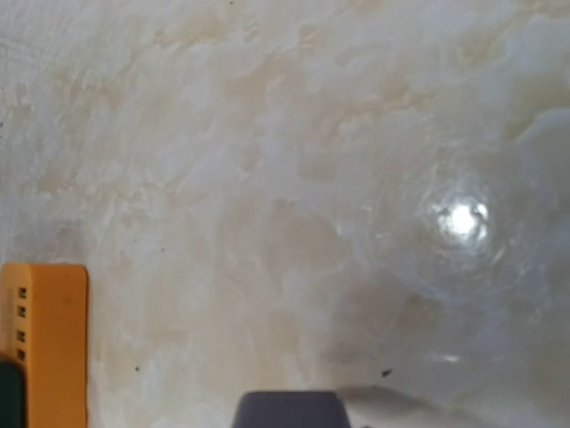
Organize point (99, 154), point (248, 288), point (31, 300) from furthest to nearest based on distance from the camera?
point (99, 154) → point (31, 300) → point (248, 288)

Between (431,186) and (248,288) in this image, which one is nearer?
(431,186)

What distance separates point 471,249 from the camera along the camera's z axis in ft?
0.382

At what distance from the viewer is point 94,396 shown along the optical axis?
0.213m

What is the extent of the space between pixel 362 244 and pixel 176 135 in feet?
0.329

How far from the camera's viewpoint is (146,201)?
201 millimetres

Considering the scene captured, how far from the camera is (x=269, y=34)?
0.551 feet

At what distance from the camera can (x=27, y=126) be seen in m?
0.298

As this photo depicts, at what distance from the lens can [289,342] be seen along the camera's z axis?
0.148 meters

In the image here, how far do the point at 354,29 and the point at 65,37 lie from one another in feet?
0.734

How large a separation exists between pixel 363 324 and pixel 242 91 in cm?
9.8

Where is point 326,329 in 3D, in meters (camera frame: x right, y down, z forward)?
(0.014, 0.036, 0.140)

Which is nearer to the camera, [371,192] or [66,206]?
[371,192]

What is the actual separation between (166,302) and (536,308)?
0.459ft

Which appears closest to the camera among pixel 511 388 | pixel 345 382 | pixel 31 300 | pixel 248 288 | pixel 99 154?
pixel 511 388

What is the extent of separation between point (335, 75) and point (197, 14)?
0.282 feet

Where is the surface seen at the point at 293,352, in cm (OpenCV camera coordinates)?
(0.4, 4.6, 14.6)

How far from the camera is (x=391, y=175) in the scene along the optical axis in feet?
0.435

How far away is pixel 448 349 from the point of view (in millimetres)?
117

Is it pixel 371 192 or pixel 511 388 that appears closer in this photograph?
pixel 511 388

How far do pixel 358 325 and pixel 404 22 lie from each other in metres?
0.095

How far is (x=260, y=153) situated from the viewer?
0.537 ft

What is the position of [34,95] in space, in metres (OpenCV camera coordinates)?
(-0.177, -0.085, 0.297)
